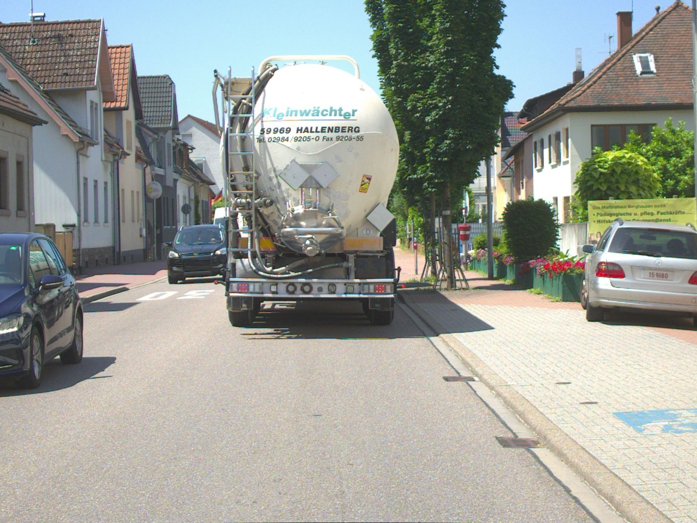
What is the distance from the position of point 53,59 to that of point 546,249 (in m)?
26.6

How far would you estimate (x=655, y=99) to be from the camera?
5906 cm

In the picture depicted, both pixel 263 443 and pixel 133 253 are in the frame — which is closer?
pixel 263 443

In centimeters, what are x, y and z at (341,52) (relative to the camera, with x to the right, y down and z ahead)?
(-10, -287, 2061)

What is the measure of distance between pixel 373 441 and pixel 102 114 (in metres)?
43.8

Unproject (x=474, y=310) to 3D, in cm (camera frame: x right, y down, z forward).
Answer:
(216, 83, 2557)

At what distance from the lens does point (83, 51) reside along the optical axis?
53578mm

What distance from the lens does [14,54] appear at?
49.9 m

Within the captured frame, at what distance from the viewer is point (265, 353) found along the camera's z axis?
59.4ft

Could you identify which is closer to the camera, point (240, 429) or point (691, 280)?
point (240, 429)

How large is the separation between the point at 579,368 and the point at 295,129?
6066 millimetres

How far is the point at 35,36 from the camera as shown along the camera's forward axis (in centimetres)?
5443

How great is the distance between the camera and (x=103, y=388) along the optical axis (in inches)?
571

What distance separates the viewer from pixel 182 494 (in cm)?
862

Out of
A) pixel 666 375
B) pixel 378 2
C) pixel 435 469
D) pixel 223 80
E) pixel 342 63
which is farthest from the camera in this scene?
pixel 378 2

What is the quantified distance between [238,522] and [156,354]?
10527 millimetres

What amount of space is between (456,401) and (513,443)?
2.46 m

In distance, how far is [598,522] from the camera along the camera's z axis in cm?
798

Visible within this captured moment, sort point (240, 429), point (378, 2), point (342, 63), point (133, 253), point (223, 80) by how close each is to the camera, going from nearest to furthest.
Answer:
point (240, 429) → point (223, 80) → point (342, 63) → point (378, 2) → point (133, 253)

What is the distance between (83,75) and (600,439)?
146 feet

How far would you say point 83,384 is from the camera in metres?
15.0

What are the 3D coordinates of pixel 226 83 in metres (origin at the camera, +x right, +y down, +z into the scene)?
(-1.64, -2.37, 20.01)

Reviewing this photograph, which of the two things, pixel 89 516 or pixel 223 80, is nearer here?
pixel 89 516
